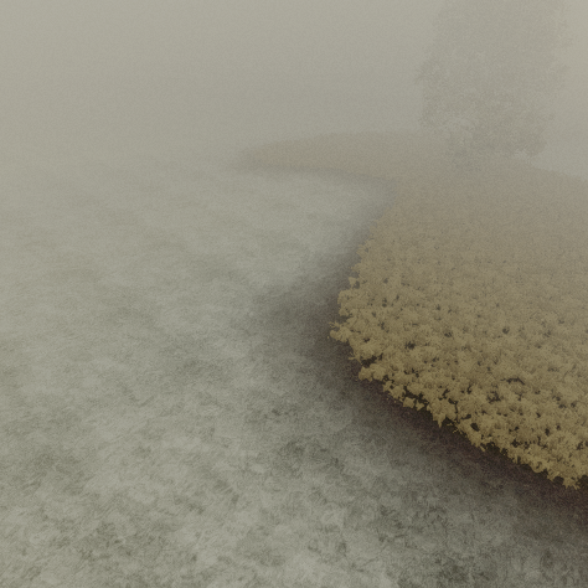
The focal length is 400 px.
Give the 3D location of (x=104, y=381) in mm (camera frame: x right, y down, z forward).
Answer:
(-6785, 3038, 15049)

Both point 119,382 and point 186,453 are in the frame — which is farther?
point 119,382

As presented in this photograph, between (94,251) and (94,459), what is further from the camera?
(94,251)

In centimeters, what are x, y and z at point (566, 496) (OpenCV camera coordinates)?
(763, 559, 1143)

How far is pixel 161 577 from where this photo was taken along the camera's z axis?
10.1 m

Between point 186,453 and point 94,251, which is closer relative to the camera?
point 186,453

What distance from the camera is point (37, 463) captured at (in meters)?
12.4

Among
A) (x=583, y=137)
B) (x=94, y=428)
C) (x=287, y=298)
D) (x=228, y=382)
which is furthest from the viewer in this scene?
(x=583, y=137)

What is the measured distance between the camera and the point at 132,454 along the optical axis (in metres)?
12.7

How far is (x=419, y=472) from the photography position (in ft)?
39.6

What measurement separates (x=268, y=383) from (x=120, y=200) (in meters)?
22.3

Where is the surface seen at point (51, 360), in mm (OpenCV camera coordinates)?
(-9226, 2412, 15949)

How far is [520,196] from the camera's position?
3226 centimetres

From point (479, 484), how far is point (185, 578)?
8057 millimetres

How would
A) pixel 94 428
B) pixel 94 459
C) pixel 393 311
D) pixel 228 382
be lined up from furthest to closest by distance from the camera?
pixel 393 311 > pixel 228 382 > pixel 94 428 > pixel 94 459

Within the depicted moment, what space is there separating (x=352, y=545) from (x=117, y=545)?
580 centimetres

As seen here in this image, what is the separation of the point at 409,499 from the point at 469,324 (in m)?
8.71

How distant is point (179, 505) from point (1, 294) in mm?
14616

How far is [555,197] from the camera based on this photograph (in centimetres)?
3342

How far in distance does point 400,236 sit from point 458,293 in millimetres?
7061

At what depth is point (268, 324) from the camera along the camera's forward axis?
1777cm
